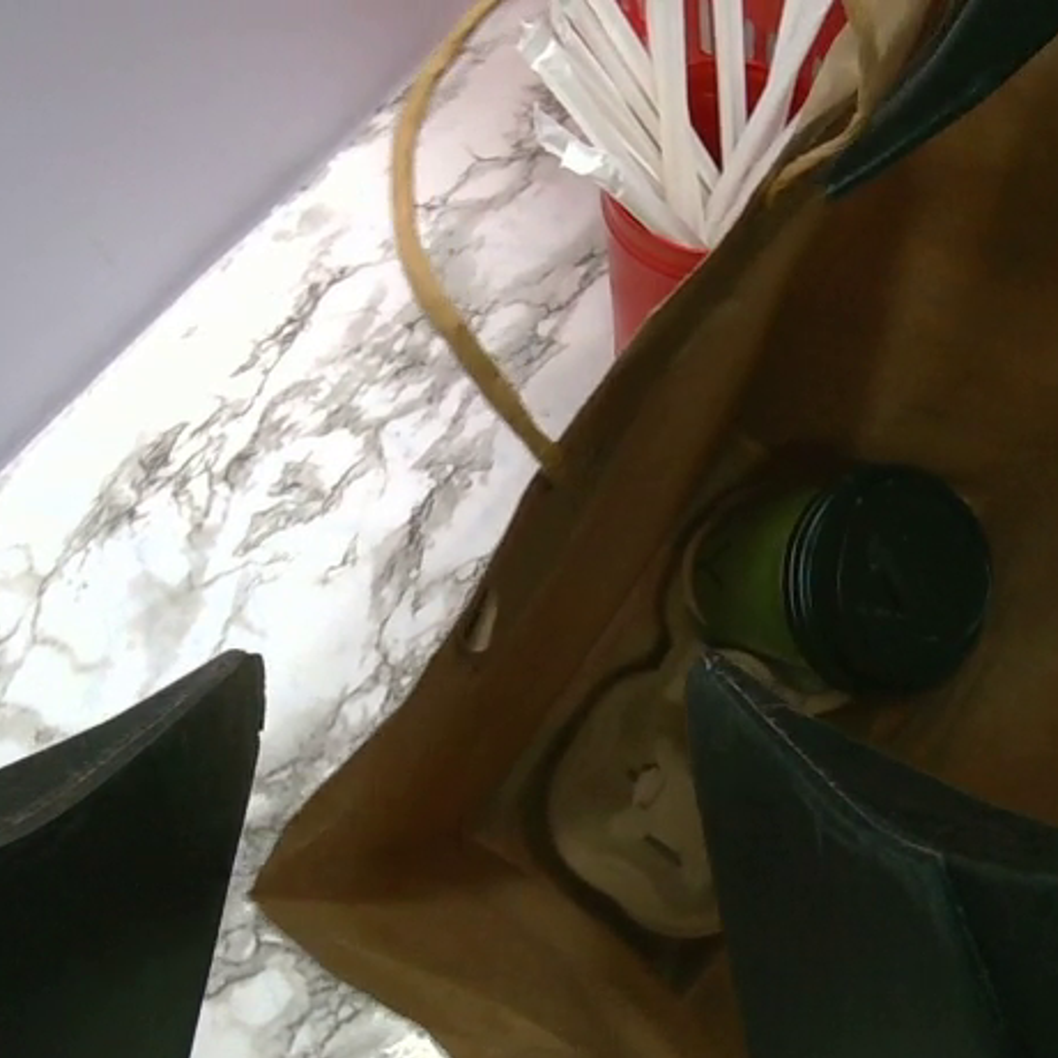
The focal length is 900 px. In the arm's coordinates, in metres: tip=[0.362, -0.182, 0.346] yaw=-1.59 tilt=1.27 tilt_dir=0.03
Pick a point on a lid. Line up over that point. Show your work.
Lid: at (888, 573)
Where the gripper would land: (605, 841)
Gap right in the picture: about 0.113 m
Gap up in the picture: about 0.080 m
Picture right, in the arm's axes = (cos(yaw), sin(yaw)) = (cos(-1.59), sin(-1.59)) = (-0.019, -1.000)
Picture up, in the arm's axes = (-sin(yaw), cos(yaw)) = (1.000, -0.019)
Move = gap right * picture right + gap up * picture up = 0.113 * (-0.019, -1.000) + 0.080 * (1.000, -0.019) = (0.078, -0.115) m
Goal = tip + move = (0.362, -0.182) + (0.078, -0.115) = (0.440, -0.297) m
Distance to move = sqrt(0.078^2 + (-0.115)^2) = 0.139 m
Lined up before the move (within 0.02 m)? 0.139 >= 0.02, so no
